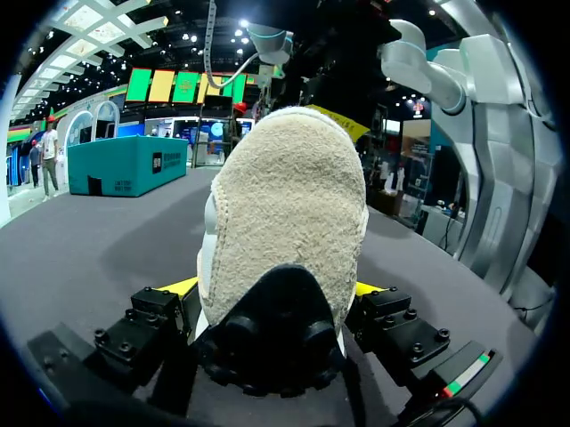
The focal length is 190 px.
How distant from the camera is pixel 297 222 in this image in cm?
6.6

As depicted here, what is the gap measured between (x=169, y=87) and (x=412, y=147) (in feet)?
21.583

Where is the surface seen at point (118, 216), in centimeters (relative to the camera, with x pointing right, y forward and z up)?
(-27.1, 23.3, -0.6)

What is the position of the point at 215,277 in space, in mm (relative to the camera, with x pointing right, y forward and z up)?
(-24, 65, -24)

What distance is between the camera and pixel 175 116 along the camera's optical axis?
14.393 ft

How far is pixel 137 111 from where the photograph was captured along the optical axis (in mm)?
3862

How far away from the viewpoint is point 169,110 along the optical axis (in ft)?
13.982

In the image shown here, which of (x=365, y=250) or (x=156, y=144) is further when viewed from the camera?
(x=156, y=144)

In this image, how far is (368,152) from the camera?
8.214ft

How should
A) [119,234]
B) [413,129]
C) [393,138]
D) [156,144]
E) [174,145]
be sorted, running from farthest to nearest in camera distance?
[393,138], [413,129], [174,145], [156,144], [119,234]

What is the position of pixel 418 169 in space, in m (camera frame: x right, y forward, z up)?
(1.724, 1.835, 0.545)

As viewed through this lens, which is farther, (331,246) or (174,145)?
(174,145)

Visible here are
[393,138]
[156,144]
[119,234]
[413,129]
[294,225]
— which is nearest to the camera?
[294,225]

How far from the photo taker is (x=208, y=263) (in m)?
0.067

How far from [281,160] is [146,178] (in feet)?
1.463

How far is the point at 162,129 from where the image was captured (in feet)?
14.337

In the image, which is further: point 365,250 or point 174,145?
point 174,145

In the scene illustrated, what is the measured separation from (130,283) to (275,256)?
5.76 inches

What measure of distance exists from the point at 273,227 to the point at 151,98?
637.3cm

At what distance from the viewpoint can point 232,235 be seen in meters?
0.066

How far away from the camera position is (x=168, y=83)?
3.888m

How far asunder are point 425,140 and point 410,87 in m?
3.729

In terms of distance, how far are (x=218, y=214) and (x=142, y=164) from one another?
41.7 cm
